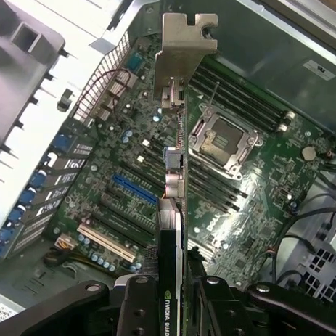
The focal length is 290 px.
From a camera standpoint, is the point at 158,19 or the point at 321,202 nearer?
the point at 158,19

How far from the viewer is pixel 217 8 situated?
0.28 metres

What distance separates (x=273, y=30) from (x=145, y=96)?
18.2 cm

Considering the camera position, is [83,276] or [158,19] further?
[83,276]

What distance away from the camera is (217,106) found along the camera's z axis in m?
0.40

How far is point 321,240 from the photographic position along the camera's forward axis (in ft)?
1.38

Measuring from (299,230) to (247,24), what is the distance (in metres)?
0.29

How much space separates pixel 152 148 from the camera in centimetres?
38.8

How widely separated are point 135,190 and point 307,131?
25.2 cm

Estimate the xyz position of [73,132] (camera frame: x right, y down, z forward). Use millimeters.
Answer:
(-93, -35, 278)

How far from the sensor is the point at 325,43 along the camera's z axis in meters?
0.25

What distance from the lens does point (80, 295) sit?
0.10m

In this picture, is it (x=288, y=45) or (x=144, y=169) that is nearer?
(x=288, y=45)

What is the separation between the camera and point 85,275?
0.36 m

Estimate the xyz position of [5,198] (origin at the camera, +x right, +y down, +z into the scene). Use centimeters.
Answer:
(-13.8, 2.6, 23.5)

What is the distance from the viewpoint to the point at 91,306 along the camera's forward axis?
0.317 ft

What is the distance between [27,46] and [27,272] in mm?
284
